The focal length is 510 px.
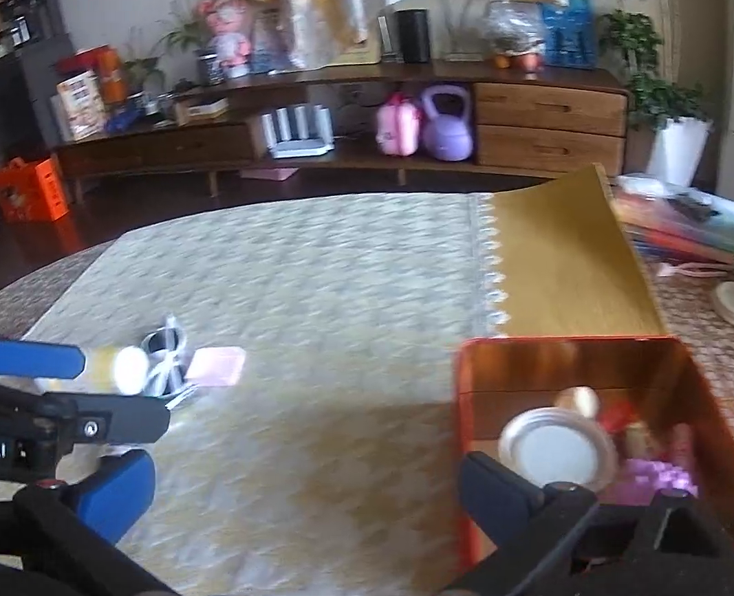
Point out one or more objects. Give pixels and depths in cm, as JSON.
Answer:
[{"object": "sunglasses", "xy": [166, 349], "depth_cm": 44.4}, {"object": "pink card", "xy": [214, 364], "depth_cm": 43.8}, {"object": "bottle", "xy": [116, 367], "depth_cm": 39.5}, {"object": "red tin box", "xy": [732, 453], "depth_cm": 25.5}, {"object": "round lid", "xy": [558, 453], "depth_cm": 30.5}]

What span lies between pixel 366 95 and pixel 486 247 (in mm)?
1620

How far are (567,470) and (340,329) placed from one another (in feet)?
0.828

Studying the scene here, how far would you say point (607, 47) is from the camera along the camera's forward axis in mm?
1551

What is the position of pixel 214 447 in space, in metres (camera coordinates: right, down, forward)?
(-0.115, 0.114, 0.368)

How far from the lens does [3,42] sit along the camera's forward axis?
199.7cm

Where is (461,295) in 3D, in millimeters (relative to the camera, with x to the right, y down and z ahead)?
(95, -3, 509)

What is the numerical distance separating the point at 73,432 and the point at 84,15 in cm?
276.7

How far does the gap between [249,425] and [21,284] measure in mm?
517

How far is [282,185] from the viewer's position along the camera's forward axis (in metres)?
2.116

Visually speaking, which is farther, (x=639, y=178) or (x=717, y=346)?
(x=639, y=178)

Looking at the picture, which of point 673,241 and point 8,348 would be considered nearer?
point 8,348

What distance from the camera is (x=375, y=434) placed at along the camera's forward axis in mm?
369

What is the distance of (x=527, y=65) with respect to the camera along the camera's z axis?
1583 millimetres

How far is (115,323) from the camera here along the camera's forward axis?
1.715 feet

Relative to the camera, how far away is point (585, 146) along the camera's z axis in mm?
1538

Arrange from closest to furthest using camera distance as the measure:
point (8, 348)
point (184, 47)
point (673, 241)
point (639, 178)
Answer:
point (8, 348)
point (673, 241)
point (639, 178)
point (184, 47)

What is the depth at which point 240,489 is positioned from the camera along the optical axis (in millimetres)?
333
